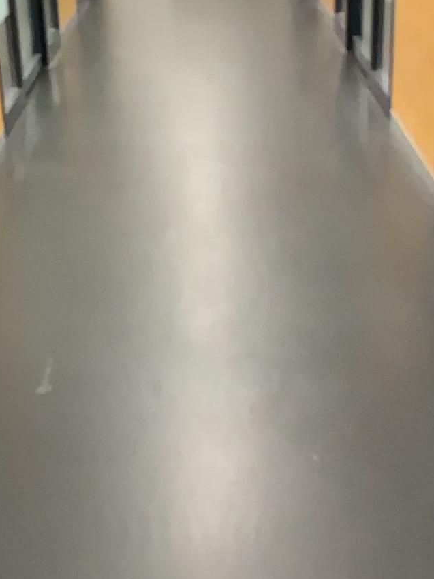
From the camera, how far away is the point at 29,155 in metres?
4.72

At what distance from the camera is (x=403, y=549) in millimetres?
2262

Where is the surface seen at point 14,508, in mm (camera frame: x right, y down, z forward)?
(-451, 485, 2399)

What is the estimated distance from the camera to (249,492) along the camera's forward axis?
2.44 metres

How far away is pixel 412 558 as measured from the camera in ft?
7.33

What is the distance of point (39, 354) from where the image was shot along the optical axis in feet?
9.96

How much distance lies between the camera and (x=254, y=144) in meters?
4.72

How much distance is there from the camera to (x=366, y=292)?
3361 millimetres

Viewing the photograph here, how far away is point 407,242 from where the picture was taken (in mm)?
3723

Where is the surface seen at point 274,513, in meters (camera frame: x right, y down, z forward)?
(0.12, 0.48, 2.37)

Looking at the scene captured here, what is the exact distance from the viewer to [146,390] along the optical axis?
112 inches

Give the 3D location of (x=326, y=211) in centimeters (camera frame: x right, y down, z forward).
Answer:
(40, -29, 398)
